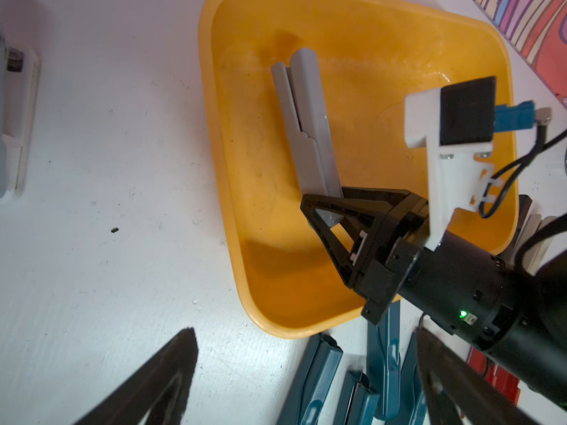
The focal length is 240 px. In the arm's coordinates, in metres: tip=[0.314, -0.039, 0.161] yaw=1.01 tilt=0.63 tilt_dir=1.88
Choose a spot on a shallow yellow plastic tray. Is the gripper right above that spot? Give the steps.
Shallow yellow plastic tray: at (392, 47)
Where the gripper would land: (254, 286)
Error right in the image: about 0.166 m
Error up in the image: about 0.220 m
Image right, in the arm's axes = (cos(yaw), sin(yaw)) = (cos(1.01), sin(1.01)) = (0.532, 0.847)
Image up, in the arm's axes = (-sin(yaw), cos(yaw)) = (-0.847, 0.532)
Move = error right * image right + error up * image up = 0.166 * (0.532, 0.847) + 0.220 * (-0.847, 0.532) = (-0.098, 0.258) m
New position = tip + move = (0.314, -0.039) + (-0.098, 0.258) = (0.216, 0.219) m
Distance to move = sqrt((-0.098)^2 + 0.258^2) = 0.276 m
Lined up (within 0.02 m)? 0.276 >= 0.02, so no
